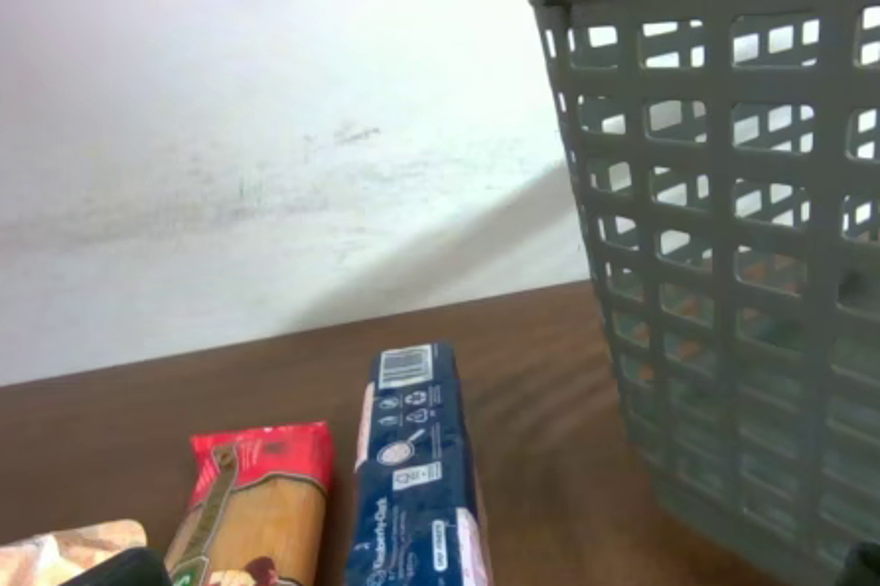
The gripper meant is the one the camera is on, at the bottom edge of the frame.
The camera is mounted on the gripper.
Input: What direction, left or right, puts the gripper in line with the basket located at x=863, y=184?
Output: right
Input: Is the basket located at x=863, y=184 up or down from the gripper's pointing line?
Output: Up.
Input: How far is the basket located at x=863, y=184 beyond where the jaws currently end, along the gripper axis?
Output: 9.6 centimetres.
